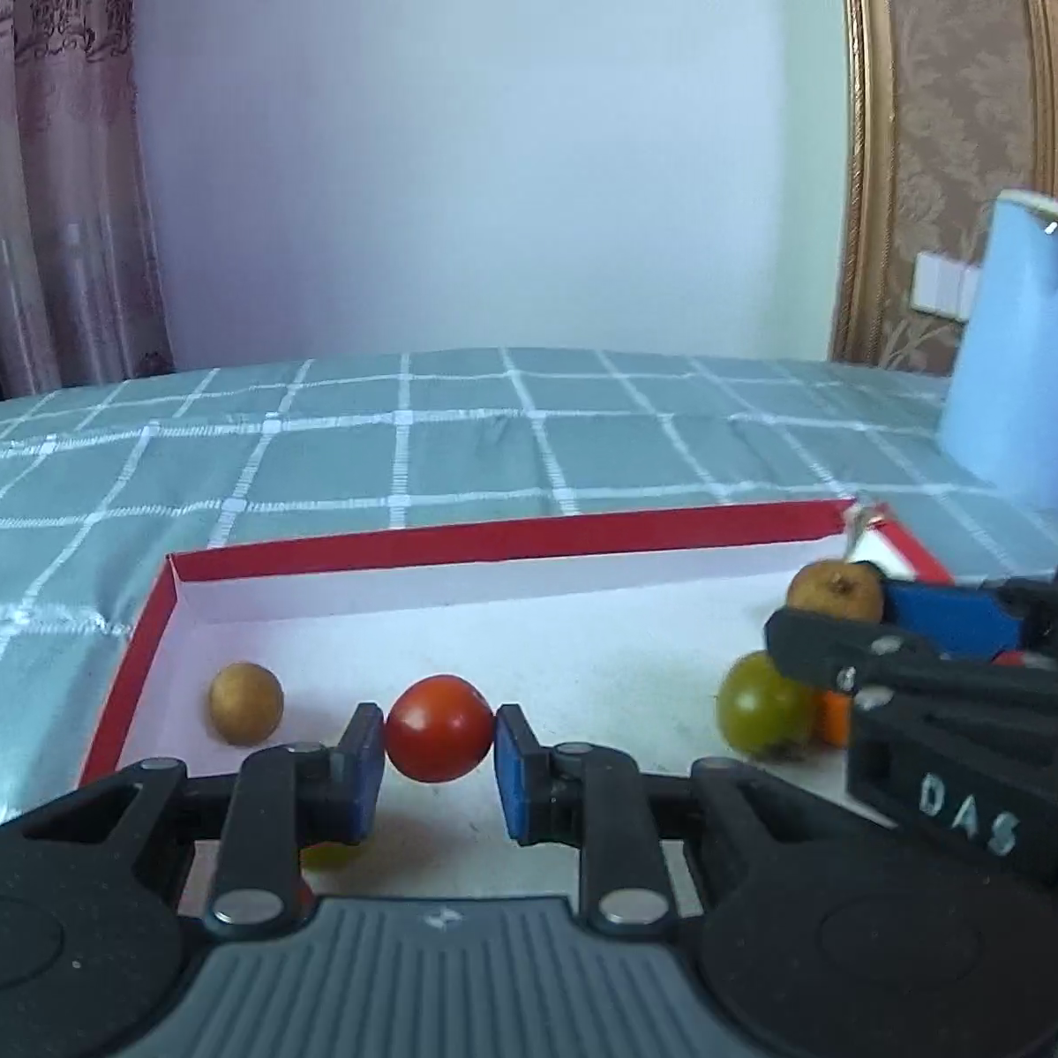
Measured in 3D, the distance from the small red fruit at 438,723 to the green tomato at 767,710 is 4 inches.
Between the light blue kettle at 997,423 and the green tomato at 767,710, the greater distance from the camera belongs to the light blue kettle.
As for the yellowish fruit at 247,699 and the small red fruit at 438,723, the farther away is the yellowish fruit.
